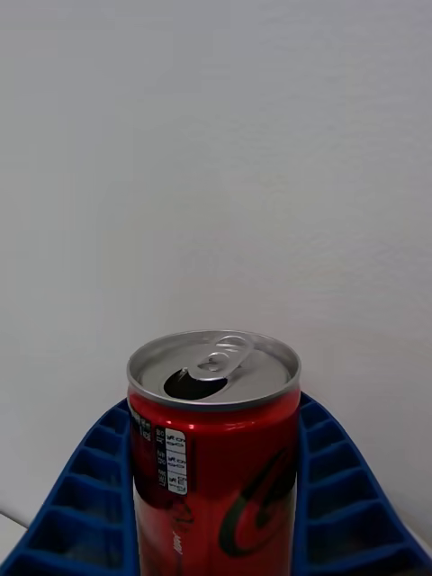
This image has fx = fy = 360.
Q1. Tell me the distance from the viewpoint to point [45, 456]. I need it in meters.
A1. About 0.359 m.

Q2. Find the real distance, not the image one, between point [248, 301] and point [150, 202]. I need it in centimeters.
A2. Looks like 7.6 cm.

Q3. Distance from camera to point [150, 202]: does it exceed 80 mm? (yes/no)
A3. Yes

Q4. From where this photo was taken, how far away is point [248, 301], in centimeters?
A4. It's roughly 18.7 cm from the lens.

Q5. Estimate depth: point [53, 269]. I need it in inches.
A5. That's 9.8 in.

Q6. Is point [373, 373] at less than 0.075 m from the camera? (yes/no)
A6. No

